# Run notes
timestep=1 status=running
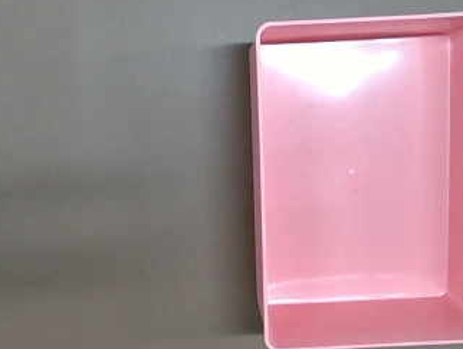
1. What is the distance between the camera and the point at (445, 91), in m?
0.653
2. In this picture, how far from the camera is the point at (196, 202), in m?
0.639
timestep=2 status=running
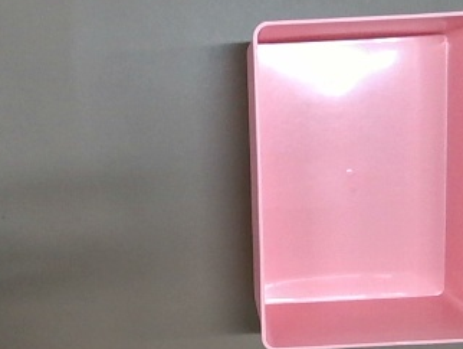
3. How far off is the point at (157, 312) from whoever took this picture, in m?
0.653
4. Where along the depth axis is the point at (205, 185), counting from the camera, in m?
0.638
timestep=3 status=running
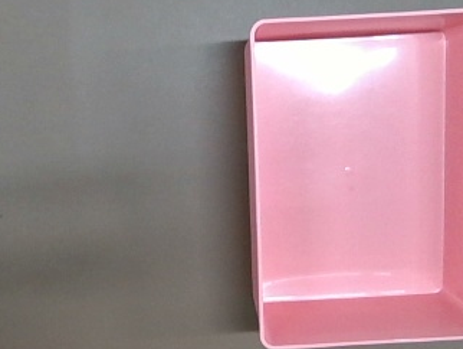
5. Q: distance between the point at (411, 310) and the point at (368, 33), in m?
0.307
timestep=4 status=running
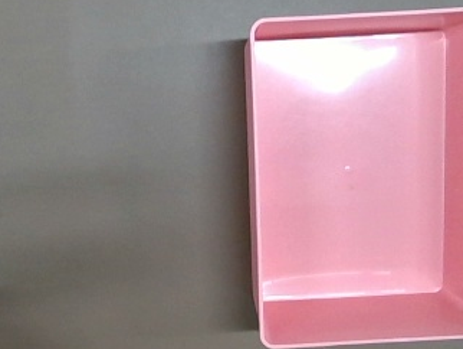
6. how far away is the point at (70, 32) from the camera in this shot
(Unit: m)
0.594
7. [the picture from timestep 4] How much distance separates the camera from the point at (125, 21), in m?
0.600
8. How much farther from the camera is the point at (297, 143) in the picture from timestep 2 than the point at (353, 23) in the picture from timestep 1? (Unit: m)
0.089
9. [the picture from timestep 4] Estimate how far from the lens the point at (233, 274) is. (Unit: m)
0.657
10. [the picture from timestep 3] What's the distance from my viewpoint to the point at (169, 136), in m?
0.625
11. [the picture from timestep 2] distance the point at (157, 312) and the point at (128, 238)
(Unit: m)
0.095
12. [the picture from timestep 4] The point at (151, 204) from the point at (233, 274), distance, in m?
0.127
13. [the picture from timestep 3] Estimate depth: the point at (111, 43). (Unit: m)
0.602
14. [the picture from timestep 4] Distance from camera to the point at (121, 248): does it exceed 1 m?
no
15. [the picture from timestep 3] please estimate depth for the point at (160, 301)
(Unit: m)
0.651
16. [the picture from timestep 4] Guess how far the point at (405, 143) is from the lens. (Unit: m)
0.657
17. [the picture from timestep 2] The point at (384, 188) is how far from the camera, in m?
0.662
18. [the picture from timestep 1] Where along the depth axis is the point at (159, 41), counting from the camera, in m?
0.609
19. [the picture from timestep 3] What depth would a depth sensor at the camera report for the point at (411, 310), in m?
0.646
